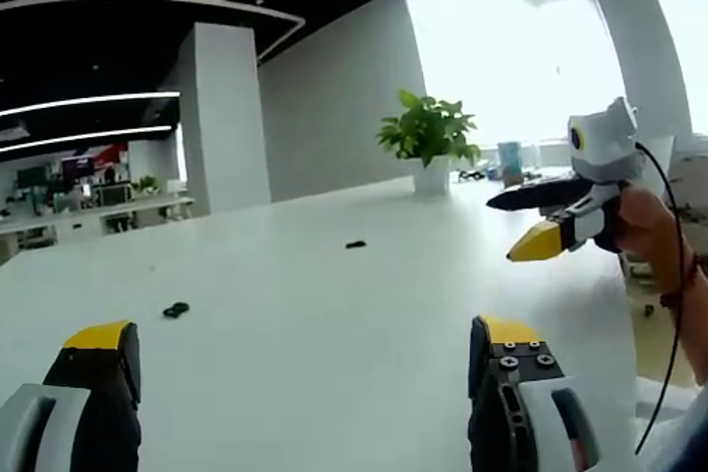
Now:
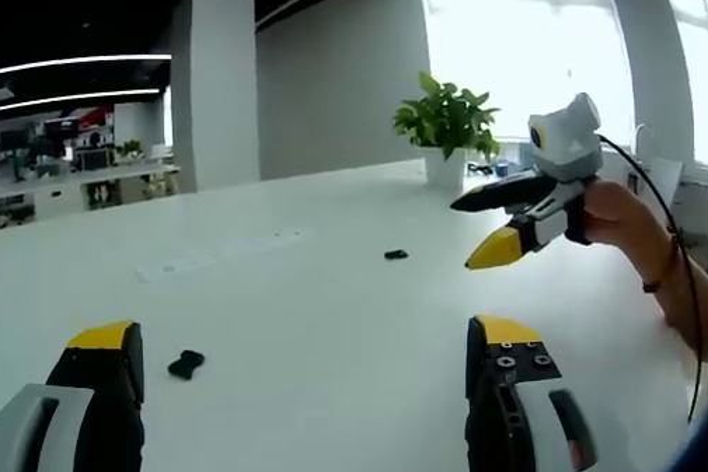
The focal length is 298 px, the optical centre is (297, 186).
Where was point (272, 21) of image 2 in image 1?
[273, 54]
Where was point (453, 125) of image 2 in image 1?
[430, 135]
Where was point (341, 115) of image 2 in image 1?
[345, 139]
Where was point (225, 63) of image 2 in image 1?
[230, 98]
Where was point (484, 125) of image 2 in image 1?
[462, 132]
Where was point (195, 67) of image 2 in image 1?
[202, 102]
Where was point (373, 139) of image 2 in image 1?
[377, 159]
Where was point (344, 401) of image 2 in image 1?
[279, 326]
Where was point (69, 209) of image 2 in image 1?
[87, 237]
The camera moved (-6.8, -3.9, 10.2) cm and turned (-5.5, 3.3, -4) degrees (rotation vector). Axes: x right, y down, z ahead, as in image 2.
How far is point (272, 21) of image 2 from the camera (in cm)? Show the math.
In image 1: (273, 54)
Lens distortion: too large to triangulate
Depth: about 343.5 cm
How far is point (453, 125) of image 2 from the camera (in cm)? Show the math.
In image 1: (430, 135)
Lens distortion: too large to triangulate
Depth: about 75.6 cm
